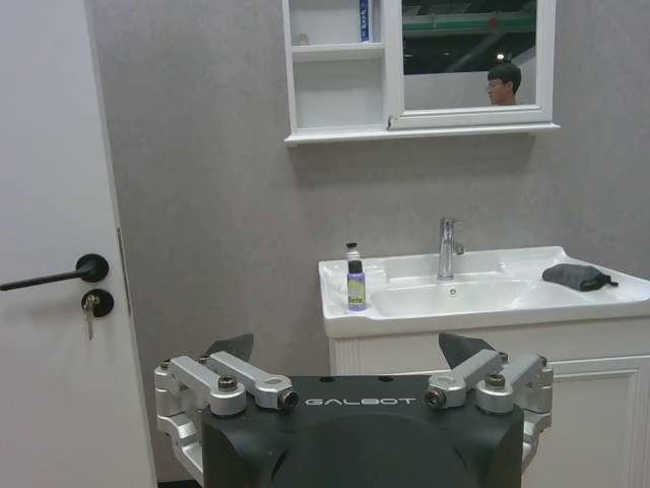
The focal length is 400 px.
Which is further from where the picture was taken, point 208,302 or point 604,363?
point 208,302

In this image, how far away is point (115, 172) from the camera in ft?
3.79

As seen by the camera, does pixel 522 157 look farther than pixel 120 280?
Yes

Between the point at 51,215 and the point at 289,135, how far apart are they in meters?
0.69

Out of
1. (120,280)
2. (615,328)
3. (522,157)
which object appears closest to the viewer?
(120,280)

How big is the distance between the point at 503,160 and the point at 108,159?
109.4 centimetres

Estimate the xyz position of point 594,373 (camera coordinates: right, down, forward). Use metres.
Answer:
(0.595, 0.277, 0.881)

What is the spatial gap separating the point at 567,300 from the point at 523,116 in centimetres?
51.9

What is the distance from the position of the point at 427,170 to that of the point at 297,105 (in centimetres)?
44.4

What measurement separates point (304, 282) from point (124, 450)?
67.4 cm

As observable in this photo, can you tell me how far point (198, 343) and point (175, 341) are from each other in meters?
0.07

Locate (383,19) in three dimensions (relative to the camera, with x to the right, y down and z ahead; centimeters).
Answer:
(15.2, -62.3, 107.7)

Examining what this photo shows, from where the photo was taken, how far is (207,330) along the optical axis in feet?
4.23

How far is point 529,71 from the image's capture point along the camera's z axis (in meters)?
1.12

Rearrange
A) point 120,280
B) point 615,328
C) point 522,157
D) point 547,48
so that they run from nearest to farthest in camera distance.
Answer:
1. point 120,280
2. point 615,328
3. point 547,48
4. point 522,157

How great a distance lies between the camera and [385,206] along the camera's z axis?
4.111 ft

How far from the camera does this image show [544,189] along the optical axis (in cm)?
126.8

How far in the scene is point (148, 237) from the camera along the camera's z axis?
123.0 centimetres

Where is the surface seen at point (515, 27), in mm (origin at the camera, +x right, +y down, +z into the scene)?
(524, -617, 1104)

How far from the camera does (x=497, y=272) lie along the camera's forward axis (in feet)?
4.13

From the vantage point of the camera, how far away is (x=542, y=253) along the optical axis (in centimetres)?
127.3

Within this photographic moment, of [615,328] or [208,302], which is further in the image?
[208,302]

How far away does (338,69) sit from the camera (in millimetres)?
1182
